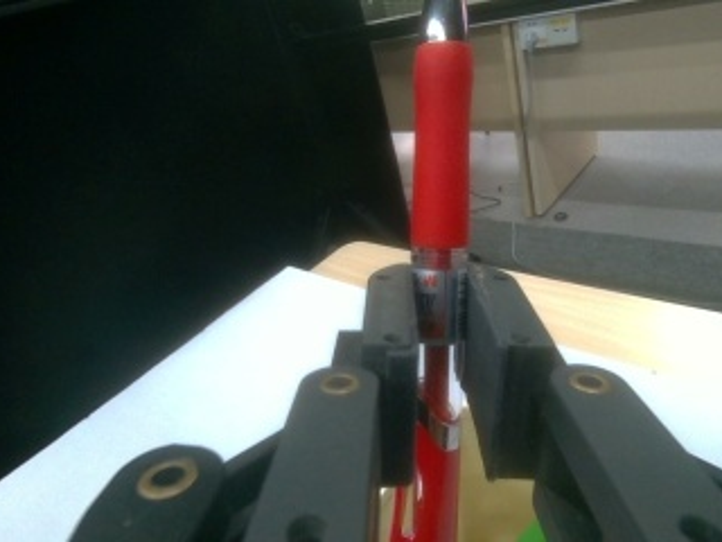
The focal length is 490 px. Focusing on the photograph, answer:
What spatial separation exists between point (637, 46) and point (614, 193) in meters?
0.631

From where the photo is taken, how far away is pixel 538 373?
68 mm

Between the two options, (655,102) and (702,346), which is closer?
(702,346)

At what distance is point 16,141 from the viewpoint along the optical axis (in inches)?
24.14

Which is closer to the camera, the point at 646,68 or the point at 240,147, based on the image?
the point at 240,147

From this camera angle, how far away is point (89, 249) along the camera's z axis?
68.2cm

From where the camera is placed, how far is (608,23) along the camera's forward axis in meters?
1.368

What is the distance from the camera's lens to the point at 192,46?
0.799m

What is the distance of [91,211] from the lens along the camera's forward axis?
0.682 meters

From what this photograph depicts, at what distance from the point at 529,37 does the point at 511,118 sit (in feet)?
0.893

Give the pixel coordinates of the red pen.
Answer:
(441, 168)

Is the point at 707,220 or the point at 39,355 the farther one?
the point at 707,220

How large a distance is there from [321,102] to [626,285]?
102.4cm

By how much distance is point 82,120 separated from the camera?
0.670 metres

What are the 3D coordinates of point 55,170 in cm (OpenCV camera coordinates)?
(-38.7, -12.8, 64.8)

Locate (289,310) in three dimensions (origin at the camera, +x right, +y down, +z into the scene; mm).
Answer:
(-71, 40, 502)

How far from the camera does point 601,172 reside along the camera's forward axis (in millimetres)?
2012

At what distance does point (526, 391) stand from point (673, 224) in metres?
1.826
